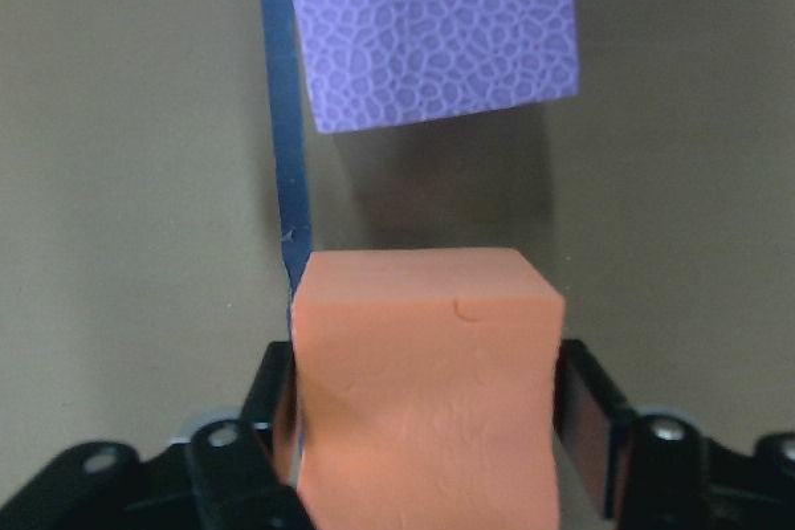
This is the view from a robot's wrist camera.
Question: The gripper tips — how far from the purple block located at [433, 8]?
Answer: 8.8 centimeters

Question: From fingertips to the orange block located at [428, 347], what's the distance?
Answer: 2.5 centimeters

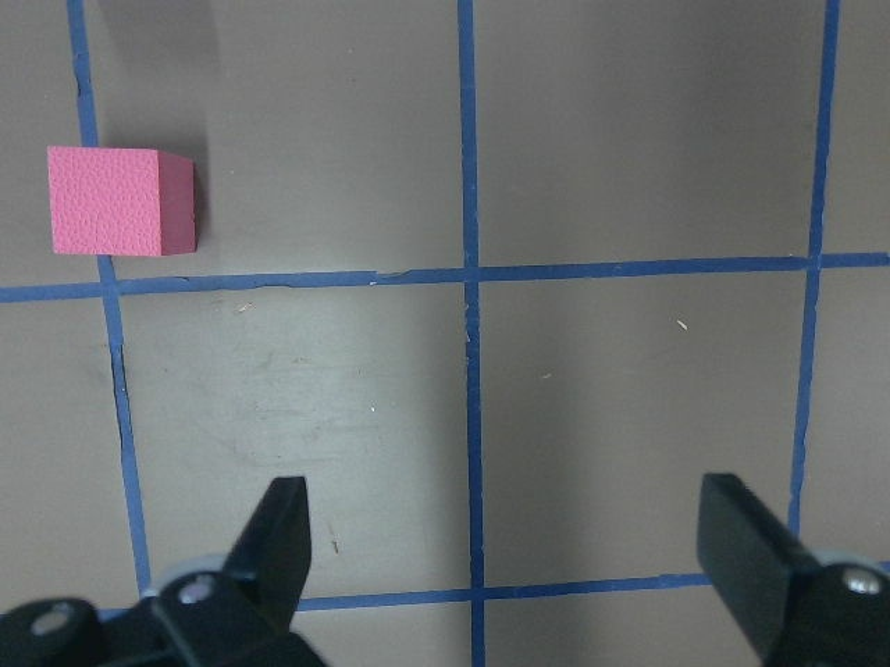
Question: The gripper tips — how far from the red-pink block located at [118, 200]?
Answer: 30.6 centimeters

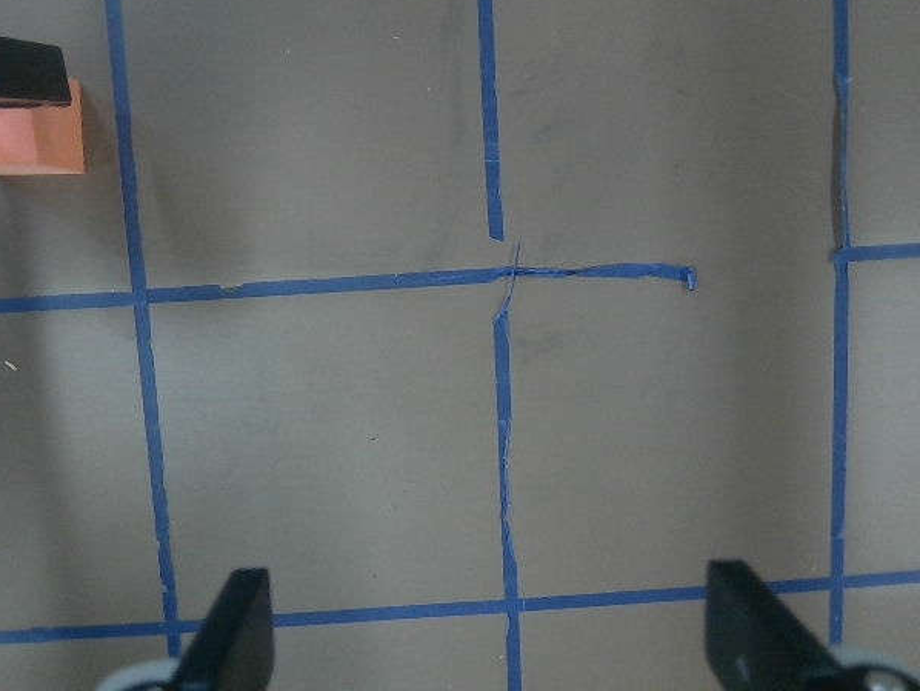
Question: The gripper tips — how far from the orange block located at [13, 140]?
Answer: 39.3 centimeters

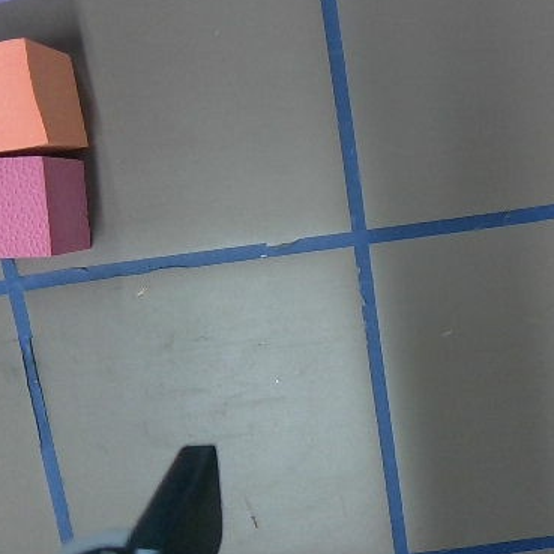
Question: The gripper tips — how far from the orange block located at [3, 95]?
Answer: 36.6 centimeters

